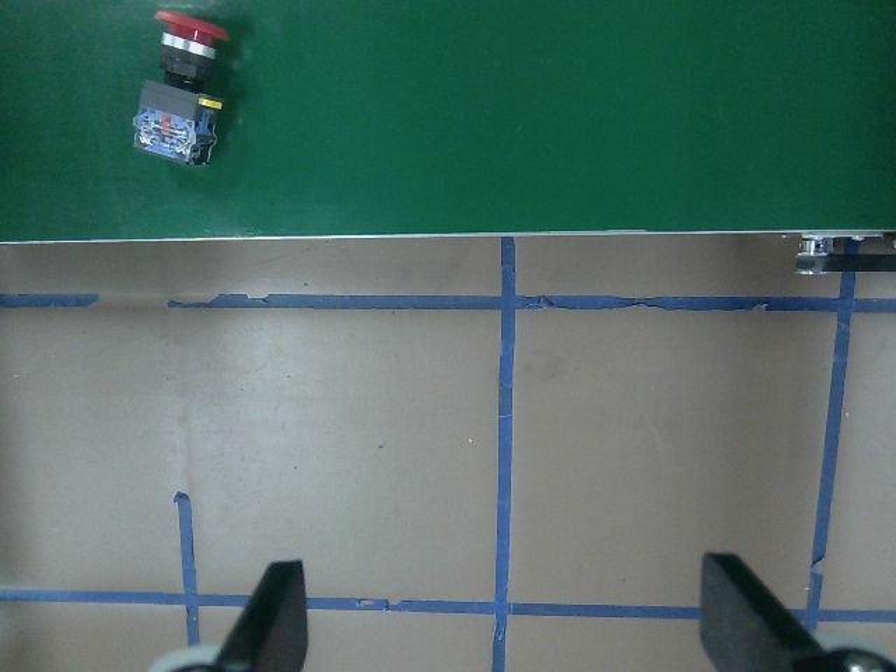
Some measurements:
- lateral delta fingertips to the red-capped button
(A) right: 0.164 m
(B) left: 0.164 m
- B
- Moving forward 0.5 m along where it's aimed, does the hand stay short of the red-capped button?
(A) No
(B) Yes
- A
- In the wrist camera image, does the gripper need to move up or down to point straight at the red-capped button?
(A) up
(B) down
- A
